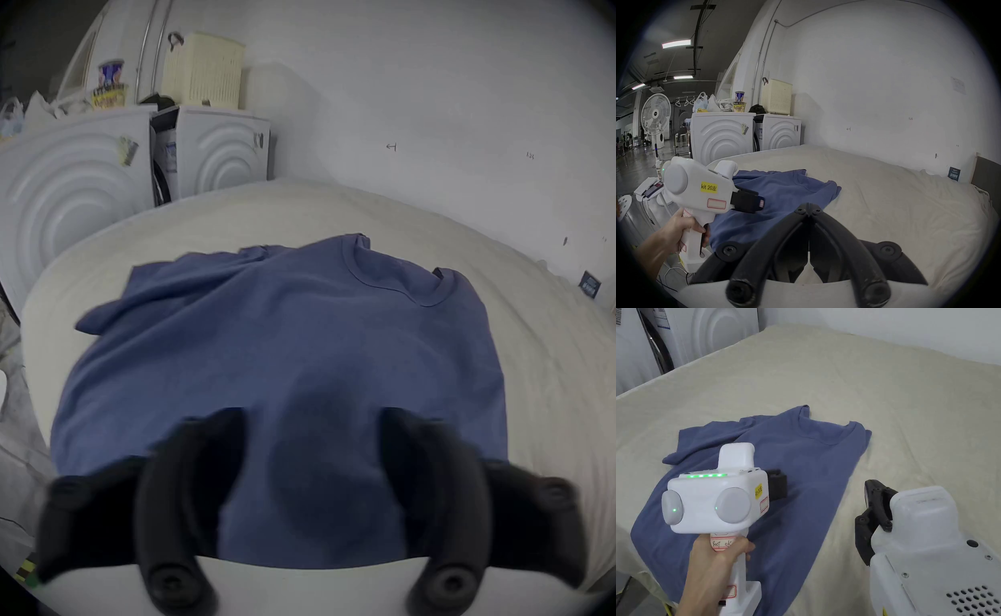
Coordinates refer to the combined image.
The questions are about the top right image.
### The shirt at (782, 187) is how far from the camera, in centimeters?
37.8 centimeters.

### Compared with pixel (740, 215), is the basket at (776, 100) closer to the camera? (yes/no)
No.

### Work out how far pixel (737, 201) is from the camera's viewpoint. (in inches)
6.8 inches.

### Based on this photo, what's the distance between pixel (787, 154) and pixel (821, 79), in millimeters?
1107 millimeters.

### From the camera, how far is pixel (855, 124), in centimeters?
111.5 centimeters.

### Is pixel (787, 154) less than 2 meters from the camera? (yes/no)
Yes.

